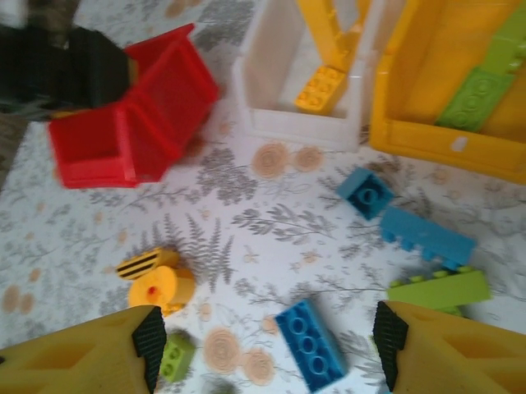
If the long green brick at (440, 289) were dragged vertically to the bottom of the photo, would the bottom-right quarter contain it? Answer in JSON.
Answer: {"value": "yes"}
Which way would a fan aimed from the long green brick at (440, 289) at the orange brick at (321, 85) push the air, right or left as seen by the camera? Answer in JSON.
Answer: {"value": "left"}
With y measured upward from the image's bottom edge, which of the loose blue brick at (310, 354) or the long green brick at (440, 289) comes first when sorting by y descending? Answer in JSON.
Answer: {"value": "the long green brick"}
